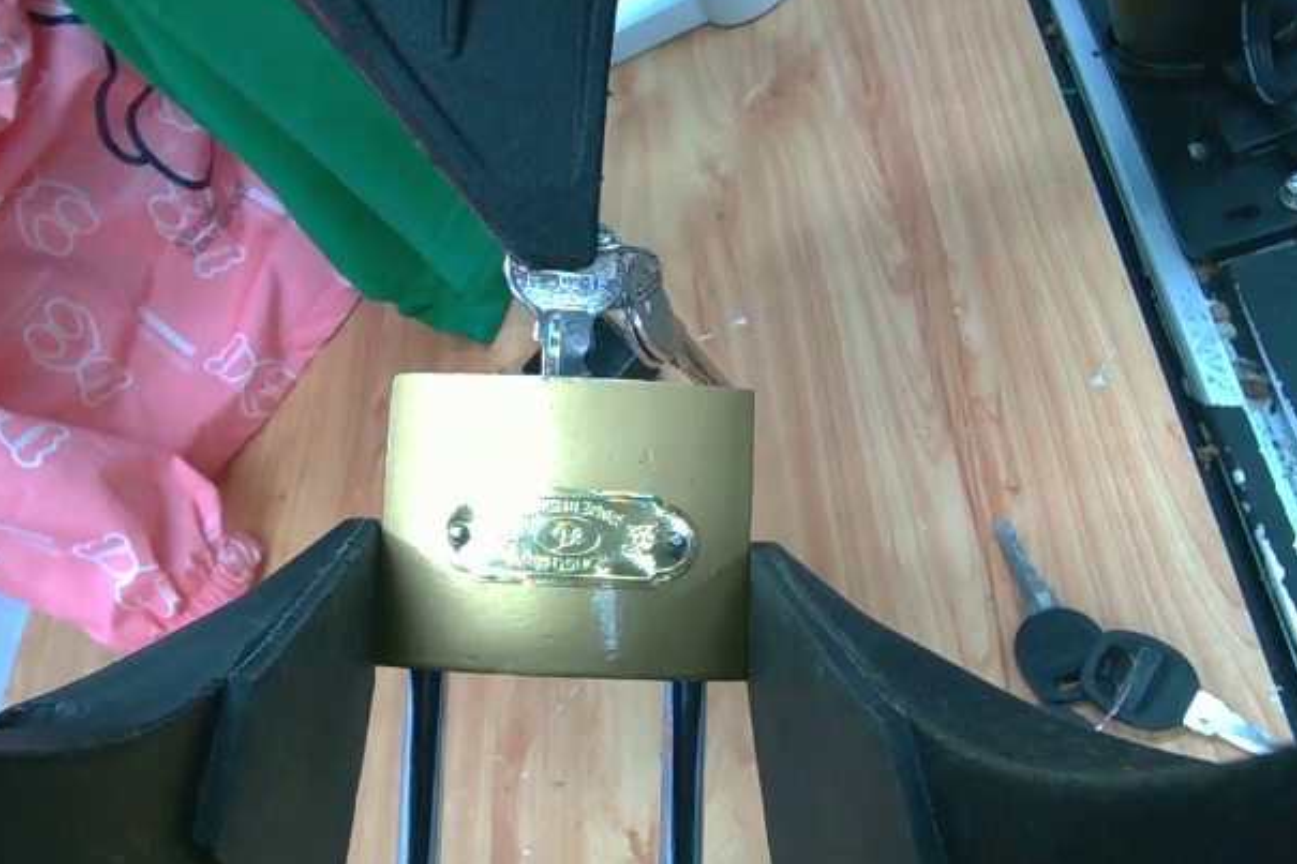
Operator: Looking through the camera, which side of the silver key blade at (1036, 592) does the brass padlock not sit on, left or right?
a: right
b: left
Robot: a
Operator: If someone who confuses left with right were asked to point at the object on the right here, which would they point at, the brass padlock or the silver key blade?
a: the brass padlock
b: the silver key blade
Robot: a
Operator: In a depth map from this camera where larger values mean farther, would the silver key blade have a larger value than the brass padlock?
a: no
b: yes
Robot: b
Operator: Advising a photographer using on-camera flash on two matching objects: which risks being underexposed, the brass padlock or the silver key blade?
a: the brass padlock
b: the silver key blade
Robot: b
